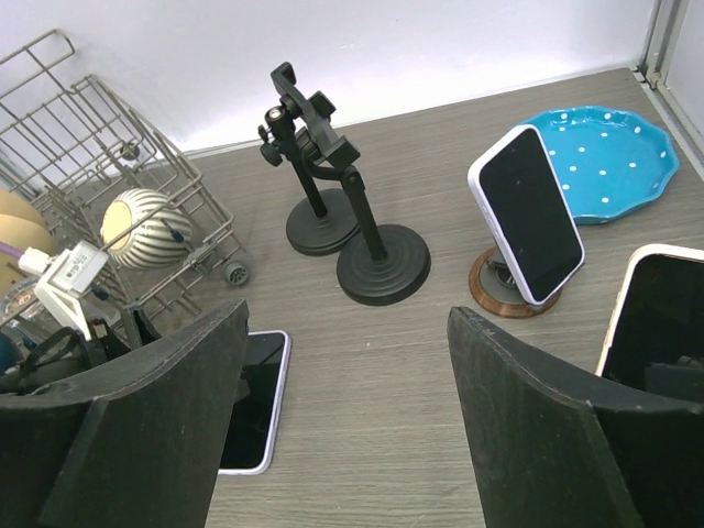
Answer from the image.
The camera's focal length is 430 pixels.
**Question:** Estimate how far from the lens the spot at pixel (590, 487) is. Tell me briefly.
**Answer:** The depth of the spot at pixel (590, 487) is 63 millimetres.

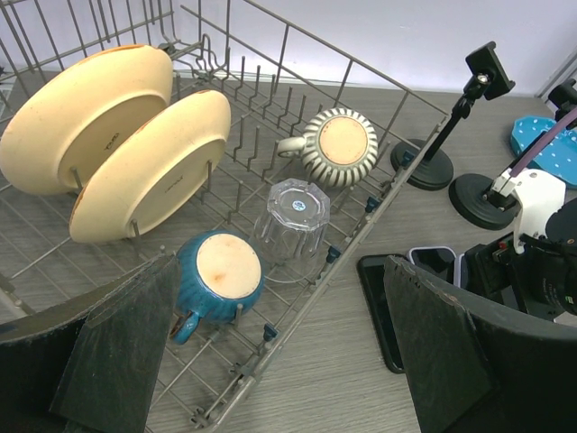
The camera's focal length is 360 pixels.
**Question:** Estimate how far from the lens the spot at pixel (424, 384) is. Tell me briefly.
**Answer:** The depth of the spot at pixel (424, 384) is 107 millimetres.

